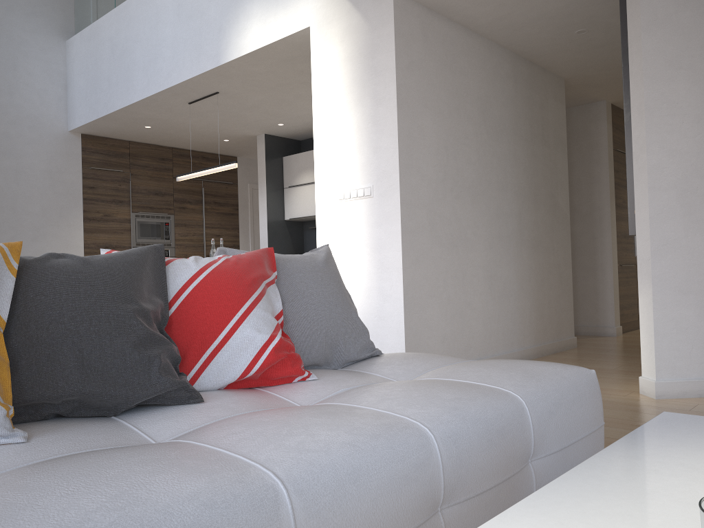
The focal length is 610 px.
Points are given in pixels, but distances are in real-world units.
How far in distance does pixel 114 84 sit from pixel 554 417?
19.5 ft

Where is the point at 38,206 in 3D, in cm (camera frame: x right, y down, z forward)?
(-348, -64, 677)

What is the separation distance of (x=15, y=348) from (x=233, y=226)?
750 cm

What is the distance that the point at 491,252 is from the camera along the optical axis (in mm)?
4575

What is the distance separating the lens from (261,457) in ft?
3.49

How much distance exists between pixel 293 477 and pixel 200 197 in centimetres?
768

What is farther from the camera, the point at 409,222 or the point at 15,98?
the point at 15,98

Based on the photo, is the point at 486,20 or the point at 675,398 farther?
the point at 486,20

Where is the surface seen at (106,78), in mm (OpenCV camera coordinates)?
(-2577, -1950, 6393)

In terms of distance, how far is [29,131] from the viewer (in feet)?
22.1

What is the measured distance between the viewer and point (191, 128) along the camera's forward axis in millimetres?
7075

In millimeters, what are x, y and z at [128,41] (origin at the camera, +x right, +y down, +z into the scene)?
(-2217, -2210, 6059)

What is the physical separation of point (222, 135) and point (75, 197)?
1856 mm

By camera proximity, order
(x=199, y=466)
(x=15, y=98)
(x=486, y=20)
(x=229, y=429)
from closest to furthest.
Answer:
(x=199, y=466), (x=229, y=429), (x=486, y=20), (x=15, y=98)

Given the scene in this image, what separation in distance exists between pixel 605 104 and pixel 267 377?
594 centimetres

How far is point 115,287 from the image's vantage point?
147 centimetres

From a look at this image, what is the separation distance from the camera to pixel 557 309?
17.7 ft

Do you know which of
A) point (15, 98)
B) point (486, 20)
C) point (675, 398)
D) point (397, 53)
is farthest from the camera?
point (15, 98)

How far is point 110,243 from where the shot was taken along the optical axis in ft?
24.2

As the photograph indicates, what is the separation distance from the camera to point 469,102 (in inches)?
174

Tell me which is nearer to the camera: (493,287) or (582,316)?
(493,287)

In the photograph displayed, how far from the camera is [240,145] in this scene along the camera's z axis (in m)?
8.07

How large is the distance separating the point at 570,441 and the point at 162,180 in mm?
7092
